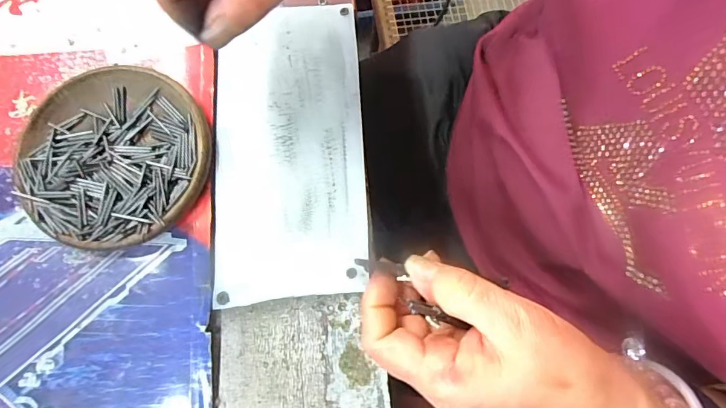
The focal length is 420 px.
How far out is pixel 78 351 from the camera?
242 mm

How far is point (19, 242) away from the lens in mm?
256

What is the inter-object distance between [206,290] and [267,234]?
48mm

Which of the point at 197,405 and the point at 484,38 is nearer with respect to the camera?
the point at 197,405

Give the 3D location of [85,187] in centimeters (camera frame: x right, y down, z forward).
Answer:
(-16.3, -1.0, 24.6)

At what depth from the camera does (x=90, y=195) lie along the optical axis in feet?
0.806

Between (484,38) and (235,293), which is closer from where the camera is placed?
(235,293)

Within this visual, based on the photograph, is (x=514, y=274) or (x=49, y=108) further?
(x=514, y=274)

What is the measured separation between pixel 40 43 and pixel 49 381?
0.220 meters

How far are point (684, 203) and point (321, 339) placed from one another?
0.205 metres

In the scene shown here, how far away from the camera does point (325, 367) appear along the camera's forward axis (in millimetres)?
247

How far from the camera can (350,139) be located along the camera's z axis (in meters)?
0.274

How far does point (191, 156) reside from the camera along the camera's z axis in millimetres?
259

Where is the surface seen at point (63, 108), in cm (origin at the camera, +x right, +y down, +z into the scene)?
(-19.0, -6.0, 26.5)

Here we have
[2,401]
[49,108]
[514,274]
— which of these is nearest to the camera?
[2,401]

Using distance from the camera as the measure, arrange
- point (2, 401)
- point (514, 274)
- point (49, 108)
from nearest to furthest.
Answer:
point (2, 401)
point (49, 108)
point (514, 274)

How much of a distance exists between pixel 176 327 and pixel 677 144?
0.289m

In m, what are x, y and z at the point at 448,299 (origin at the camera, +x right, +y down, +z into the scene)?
(0.040, 0.045, 0.201)

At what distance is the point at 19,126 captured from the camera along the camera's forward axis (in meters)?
0.273

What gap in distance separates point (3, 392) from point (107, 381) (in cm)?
5.7

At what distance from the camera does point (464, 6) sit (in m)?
0.719

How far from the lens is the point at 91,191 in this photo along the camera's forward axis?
0.247 m

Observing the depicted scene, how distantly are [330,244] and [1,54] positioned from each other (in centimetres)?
25.9
